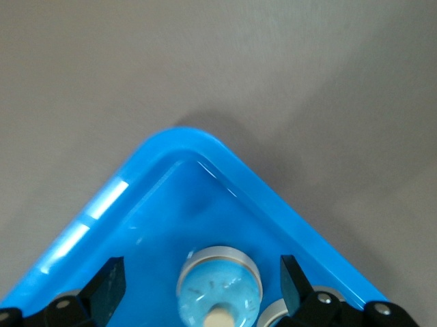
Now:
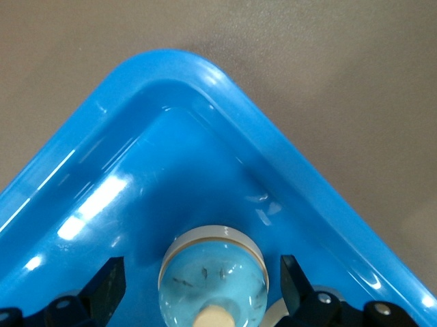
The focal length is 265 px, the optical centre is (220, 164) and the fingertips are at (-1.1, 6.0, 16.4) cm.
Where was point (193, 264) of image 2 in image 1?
[203, 277]
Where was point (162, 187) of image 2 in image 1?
[178, 217]
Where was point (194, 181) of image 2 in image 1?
[202, 212]
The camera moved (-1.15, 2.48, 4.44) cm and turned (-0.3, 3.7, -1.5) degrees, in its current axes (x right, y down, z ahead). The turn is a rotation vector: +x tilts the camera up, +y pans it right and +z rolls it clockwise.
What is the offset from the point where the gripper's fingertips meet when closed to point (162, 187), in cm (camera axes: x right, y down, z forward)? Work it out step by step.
In image 1: (178, 217)
Lens distortion: small
Without the rotation = (178, 217) rotated by (0.3, -3.7, 1.5) degrees = (159, 215)
Disparity in y = 215 - 187 = 28 px
Pixels from centre = 215 - 164 = 51 px
Depth = (focal length * move down - pixels from centre * move ahead) / disparity = (265 * 2.48 - 51 * 4.44) / 28 = (657.2 - 226.44) / 28 = 430.76 / 28 = 15.4 cm
Right of the camera = (x - centre x) * depth / focal length = (162 - 220) * 15.4 / 265 = -3.4 cm
Down from the camera = (y - centre y) * depth / focal length = (187 - 164) * 15.4 / 265 = 1.3 cm
From the fingertips = (right, down, depth) - fingertips = (-3.4, 1.3, 15.4) - (-1.1, 6.0, 16.4) = (-2.3, -4.7, -1.0) cm
Between the fingers? no
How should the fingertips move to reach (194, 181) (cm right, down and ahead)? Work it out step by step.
In image 1: (202, 212)
Lens distortion: small
Without the rotation = (202, 212) rotated by (0.3, -3.7, 1.5) degrees = (183, 210)
Disparity in y = 210 - 181 = 29 px
Pixels from centre = 210 - 164 = 46 px
Depth = (focal length * move down - pixels from centre * move ahead) / disparity = (265 * 2.48 - 46 * 4.44) / 29 = (657.2 - 204.24) / 29 = 452.96 / 29 = 15.6 cm
Right of the camera = (x - centre x) * depth / focal length = (194 - 220) * 15.6 / 265 = -1.5 cm
Down from the camera = (y - centre y) * depth / focal length = (181 - 164) * 15.6 / 265 = 1.0 cm
From the fingertips = (right, down, depth) - fingertips = (-1.5, 1.0, 15.6) - (-1.1, 6.0, 16.4) = (-0.4, -5.0, -0.8) cm
Between the fingers? no
